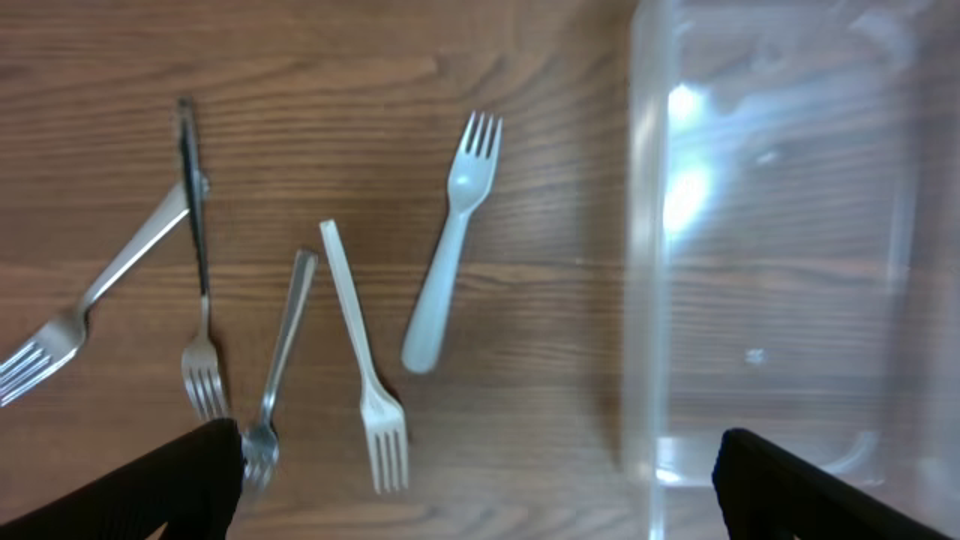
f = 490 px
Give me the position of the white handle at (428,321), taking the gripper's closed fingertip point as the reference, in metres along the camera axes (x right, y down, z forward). (-0.032, -0.003, 0.208)
